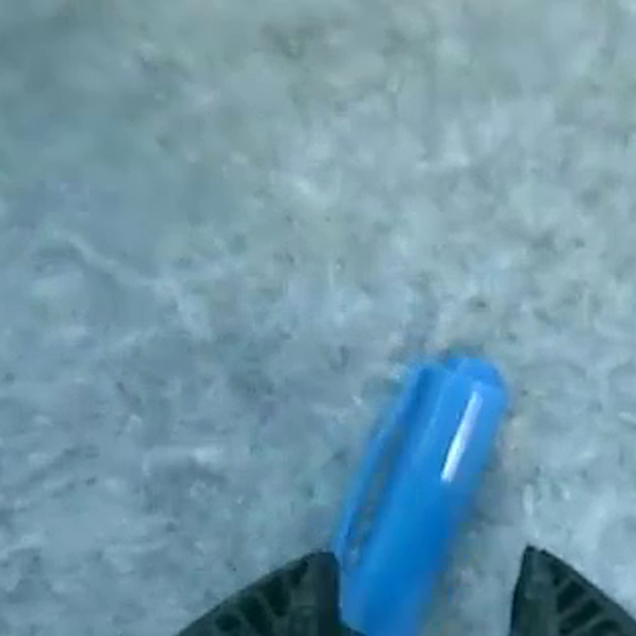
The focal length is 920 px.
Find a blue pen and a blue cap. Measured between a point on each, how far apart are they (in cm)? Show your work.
Blue pen: pixel (408, 508), depth ≈ 12.9 cm
Blue cap: pixel (435, 437), depth ≈ 12.8 cm
Difference in the image plane ≈ 1.1 cm
Depth difference = 12.9 − 12.8 = 0.1 cm
Distance = √(difference in the image plane² + depth difference²) = √(1.1² + 0.1²) = 1.1 cm
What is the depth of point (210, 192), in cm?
14.3
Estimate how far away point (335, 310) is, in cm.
14.0
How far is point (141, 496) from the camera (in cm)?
15.1
